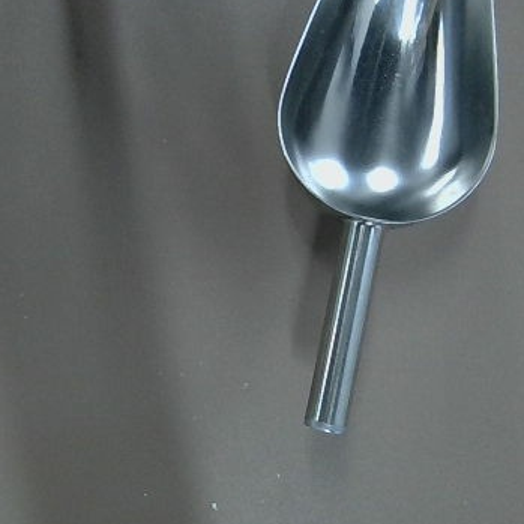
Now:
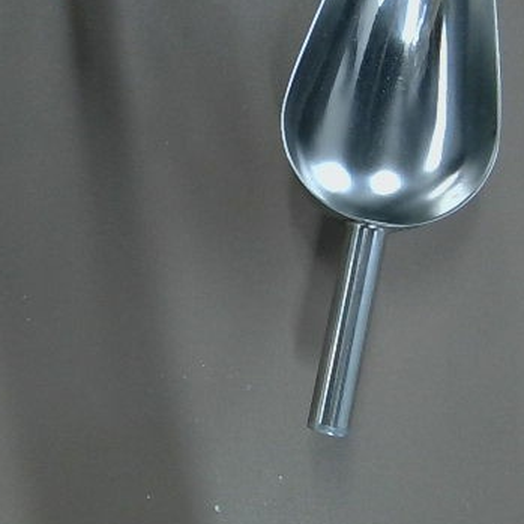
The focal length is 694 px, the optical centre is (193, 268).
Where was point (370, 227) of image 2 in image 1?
[367, 224]
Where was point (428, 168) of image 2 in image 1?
[426, 165]
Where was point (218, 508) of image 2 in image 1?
[215, 506]
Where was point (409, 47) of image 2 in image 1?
[406, 44]
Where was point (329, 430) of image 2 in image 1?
[326, 427]
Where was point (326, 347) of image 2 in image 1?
[323, 345]
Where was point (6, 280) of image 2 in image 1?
[3, 277]
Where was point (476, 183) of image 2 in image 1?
[473, 180]
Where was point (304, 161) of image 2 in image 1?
[301, 158]
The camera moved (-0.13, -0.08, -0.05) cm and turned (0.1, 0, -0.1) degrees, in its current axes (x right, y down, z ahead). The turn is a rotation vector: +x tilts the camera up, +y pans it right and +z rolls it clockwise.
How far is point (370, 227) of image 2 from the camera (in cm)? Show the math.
In image 1: (367, 224)
Lens distortion: small
Without the rotation = (367, 224) rotated by (-0.1, 0, 0.1) degrees = (367, 226)
Parallax in x = 367 − 370 = -3 px, too small to triangulate
Estimated depth ≈ 30.5 cm
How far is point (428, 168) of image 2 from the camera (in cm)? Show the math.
In image 1: (426, 165)
Lens distortion: small
Without the rotation = (426, 165) rotated by (-0.1, 0, 0.1) degrees = (426, 167)
Parallax in x = 426 − 428 = -2 px, too small to triangulate
Estimated depth ≈ 32.0 cm
